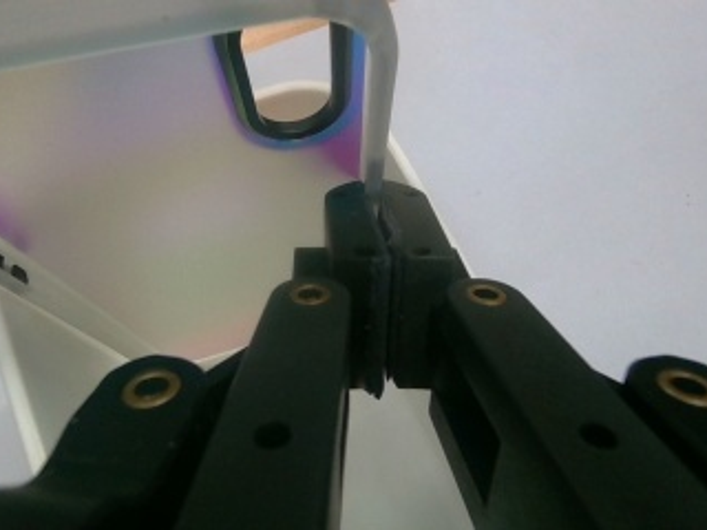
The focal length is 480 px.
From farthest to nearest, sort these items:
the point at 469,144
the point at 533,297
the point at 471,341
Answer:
1. the point at 469,144
2. the point at 533,297
3. the point at 471,341

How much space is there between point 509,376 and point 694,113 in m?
0.266

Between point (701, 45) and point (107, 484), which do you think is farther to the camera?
point (701, 45)

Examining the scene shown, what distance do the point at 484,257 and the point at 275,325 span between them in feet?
0.519

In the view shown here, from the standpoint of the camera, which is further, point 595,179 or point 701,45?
point 701,45

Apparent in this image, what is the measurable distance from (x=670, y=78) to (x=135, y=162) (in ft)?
0.913

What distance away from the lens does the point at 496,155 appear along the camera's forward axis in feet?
0.766

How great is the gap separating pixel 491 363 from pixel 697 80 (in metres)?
0.282

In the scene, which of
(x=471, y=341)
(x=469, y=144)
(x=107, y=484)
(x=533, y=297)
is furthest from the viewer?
(x=469, y=144)

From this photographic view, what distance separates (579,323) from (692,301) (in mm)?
56

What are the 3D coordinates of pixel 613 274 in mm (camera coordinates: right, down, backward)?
(117, 4, -218)

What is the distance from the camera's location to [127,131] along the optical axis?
0.106 meters

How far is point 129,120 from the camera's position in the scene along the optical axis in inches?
4.11

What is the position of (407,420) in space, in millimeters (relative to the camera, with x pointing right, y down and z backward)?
(21, 60, -184)

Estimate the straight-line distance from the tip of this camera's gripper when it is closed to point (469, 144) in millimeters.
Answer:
148

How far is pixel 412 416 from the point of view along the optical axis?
0.184 metres

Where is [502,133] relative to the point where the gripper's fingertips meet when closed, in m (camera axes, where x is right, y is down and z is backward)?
(0.072, -0.060, -0.130)

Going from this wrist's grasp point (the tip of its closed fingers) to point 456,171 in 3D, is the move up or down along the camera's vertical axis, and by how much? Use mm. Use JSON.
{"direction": "up", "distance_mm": 40}

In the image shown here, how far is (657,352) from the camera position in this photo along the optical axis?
20.8 cm

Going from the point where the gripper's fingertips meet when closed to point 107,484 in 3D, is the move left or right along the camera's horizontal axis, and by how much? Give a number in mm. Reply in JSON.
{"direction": "left", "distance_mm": 27}

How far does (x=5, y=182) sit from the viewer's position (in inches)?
4.14

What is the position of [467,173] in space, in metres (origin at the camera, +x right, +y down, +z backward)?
(0.054, -0.043, -0.228)

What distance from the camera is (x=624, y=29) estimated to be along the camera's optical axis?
0.271 metres

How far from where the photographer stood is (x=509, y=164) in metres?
0.233

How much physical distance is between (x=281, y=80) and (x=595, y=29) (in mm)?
177

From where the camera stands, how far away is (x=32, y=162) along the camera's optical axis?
0.104 meters

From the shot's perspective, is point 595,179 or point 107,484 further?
point 595,179
